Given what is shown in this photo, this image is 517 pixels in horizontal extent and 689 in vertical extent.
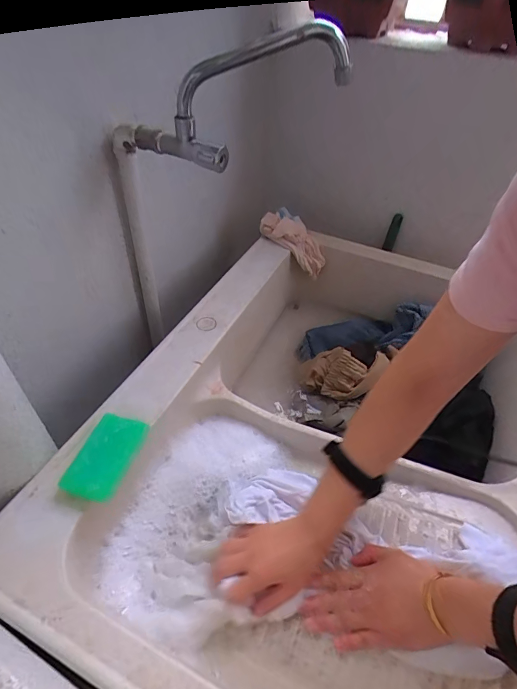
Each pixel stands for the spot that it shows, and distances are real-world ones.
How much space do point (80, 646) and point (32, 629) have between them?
0.159 ft

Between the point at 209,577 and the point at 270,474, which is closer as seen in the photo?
the point at 209,577

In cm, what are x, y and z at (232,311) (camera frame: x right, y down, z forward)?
(-4.6, -5.8, 67.9)

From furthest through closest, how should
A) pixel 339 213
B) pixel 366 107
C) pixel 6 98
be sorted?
pixel 339 213
pixel 366 107
pixel 6 98

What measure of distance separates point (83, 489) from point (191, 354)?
24.7cm

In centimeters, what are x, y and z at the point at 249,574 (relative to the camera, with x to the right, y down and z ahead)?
(-1.0, 26.1, 43.0)

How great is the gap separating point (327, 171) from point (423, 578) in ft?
2.60

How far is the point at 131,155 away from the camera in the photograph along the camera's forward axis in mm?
514

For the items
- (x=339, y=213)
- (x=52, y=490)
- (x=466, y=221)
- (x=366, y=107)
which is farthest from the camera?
(x=339, y=213)

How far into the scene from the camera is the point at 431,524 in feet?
1.60

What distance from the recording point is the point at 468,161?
78.5 centimetres

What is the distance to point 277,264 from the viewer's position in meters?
0.80

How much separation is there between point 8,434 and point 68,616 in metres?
0.19

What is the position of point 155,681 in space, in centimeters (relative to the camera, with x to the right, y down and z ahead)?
(-9.0, 29.4, 32.9)

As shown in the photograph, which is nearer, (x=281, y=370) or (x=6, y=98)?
(x=6, y=98)

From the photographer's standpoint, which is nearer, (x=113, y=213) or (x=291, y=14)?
(x=113, y=213)

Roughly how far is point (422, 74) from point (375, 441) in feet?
2.28

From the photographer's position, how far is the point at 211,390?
2.044 ft

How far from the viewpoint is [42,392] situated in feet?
1.92

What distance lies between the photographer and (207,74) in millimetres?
420

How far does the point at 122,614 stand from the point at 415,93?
0.95 m

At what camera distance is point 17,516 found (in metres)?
0.42

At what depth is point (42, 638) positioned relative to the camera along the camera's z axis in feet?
1.13
